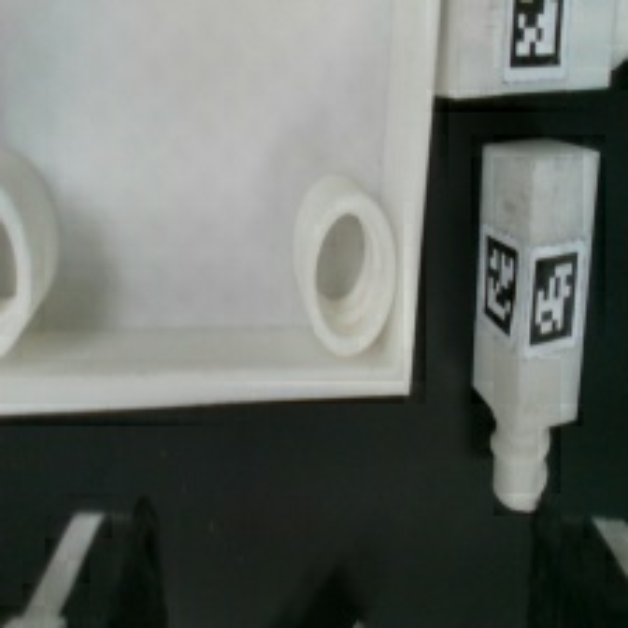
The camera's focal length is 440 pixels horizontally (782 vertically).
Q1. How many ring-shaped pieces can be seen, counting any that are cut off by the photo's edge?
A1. There are two ring-shaped pieces.

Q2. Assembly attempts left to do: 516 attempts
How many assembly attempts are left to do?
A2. 516 attempts

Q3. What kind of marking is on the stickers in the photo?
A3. They carry black and white square-patterned markers, like simple barcodes.

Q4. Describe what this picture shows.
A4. A white panel with raised edges and two rings lies on a black surface, beside a white block-shaped piece with a ridged end and patterned stickers, with part of another stickered piece at the top.

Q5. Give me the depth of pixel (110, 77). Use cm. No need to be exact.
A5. 15 cm.

